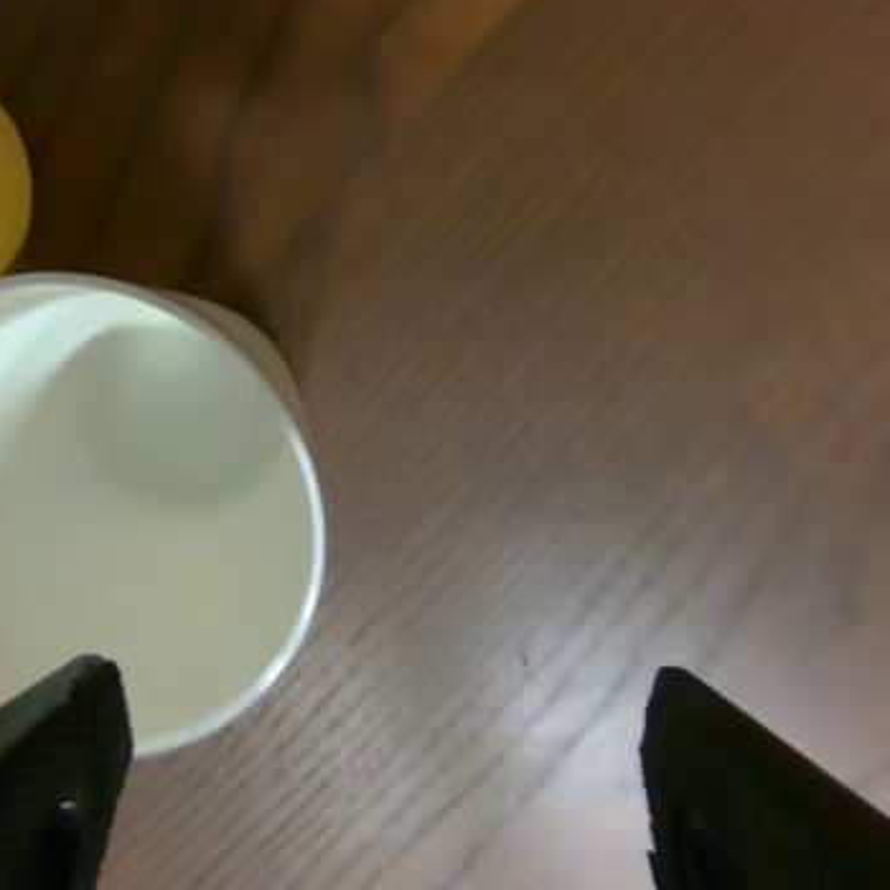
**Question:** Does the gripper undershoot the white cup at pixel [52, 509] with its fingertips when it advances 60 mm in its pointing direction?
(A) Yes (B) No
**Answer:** A

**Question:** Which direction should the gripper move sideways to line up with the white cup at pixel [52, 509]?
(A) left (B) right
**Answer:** A

